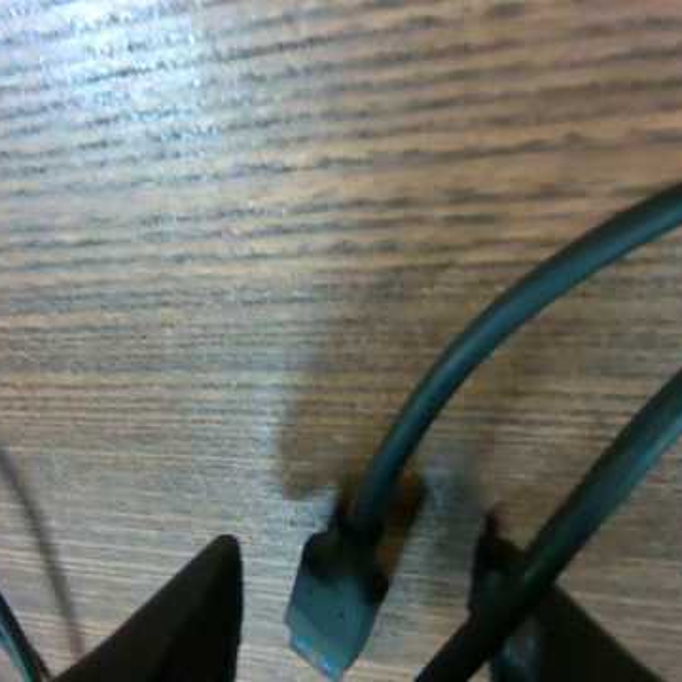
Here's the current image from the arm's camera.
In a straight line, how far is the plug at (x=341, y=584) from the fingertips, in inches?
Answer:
0.2
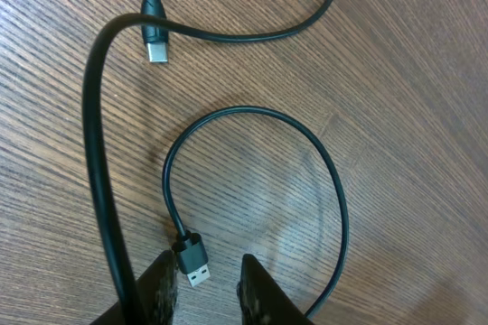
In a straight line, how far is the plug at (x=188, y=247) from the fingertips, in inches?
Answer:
1.9
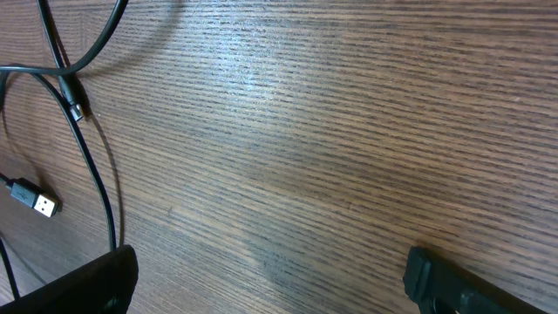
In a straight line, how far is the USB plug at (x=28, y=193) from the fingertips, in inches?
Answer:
7.2
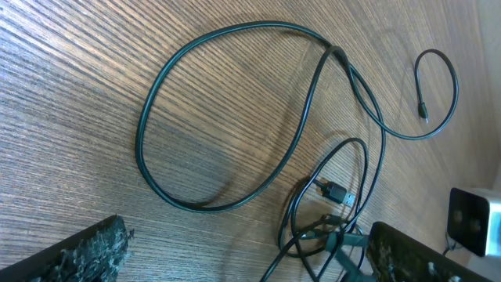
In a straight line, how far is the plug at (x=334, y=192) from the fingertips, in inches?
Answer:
5.9
